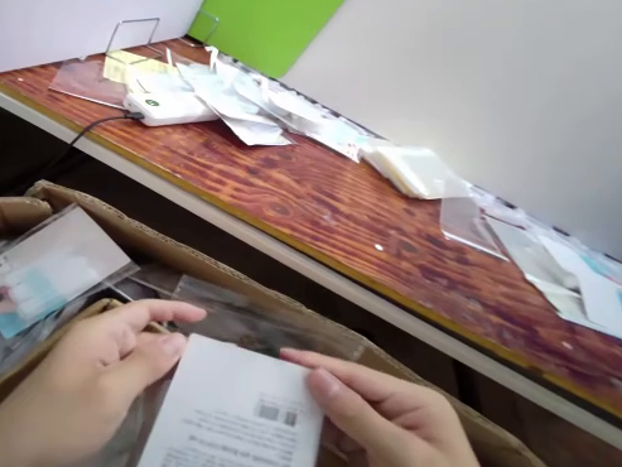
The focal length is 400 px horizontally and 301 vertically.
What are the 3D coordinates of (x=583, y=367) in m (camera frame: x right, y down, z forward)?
(0.280, 0.179, 0.613)

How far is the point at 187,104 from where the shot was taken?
1.623ft

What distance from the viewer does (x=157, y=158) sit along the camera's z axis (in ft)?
1.39

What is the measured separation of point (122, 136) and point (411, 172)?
493 mm

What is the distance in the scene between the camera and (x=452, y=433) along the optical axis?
10.25 inches

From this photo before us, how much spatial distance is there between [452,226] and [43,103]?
2.133ft

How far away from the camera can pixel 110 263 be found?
34.2 centimetres

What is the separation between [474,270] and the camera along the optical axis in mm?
663

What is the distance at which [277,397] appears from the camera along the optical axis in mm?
254

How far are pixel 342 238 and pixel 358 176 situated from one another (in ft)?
0.69

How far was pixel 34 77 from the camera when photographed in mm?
388

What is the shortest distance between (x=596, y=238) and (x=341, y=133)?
0.58 meters

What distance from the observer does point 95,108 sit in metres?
0.42

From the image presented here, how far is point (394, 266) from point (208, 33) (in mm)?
749

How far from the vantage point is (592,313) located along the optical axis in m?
0.74

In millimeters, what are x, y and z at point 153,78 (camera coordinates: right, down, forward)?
(-234, -317, 540)

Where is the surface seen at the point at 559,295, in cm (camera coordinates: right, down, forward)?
(32.4, 9.8, 72.7)
